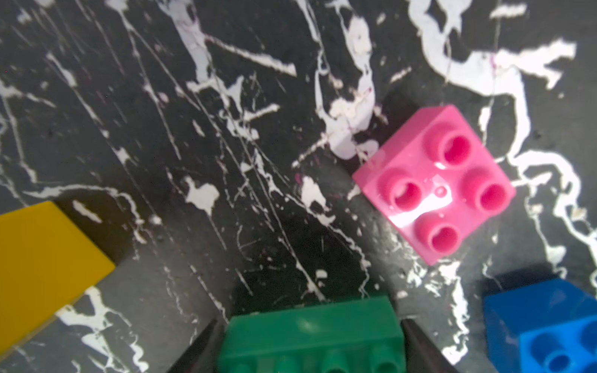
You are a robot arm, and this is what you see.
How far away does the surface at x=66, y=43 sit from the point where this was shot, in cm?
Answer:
8.4 centimetres.
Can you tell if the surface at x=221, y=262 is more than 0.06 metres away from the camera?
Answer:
Yes.
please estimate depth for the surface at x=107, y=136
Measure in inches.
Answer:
3.5 inches.
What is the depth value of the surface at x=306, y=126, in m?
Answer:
0.085 metres.
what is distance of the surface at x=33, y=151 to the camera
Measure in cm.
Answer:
9.2 centimetres.
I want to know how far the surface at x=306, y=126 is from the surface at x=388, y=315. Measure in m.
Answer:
0.069 metres.
